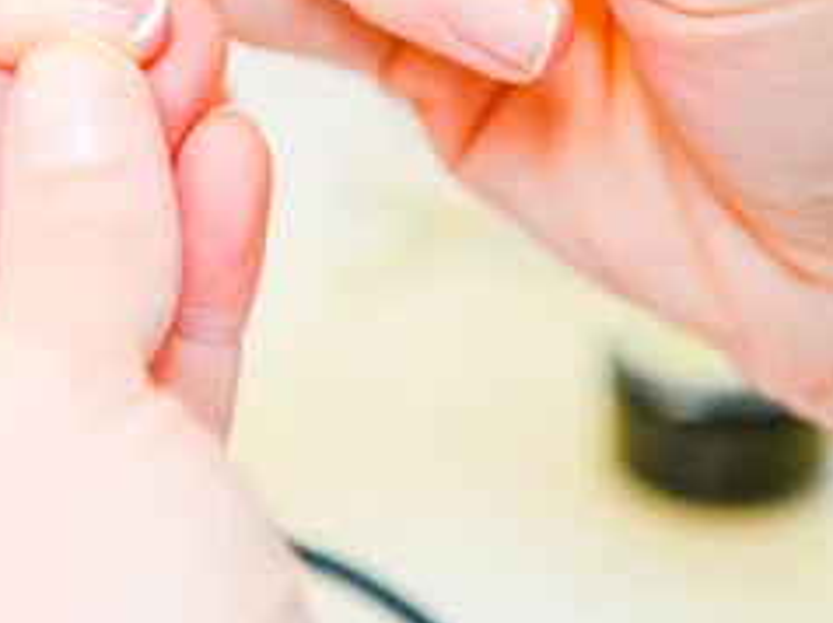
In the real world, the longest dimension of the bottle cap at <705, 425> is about 3.6 centimetres.
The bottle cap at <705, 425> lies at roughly 51.4 centimetres from the camera.
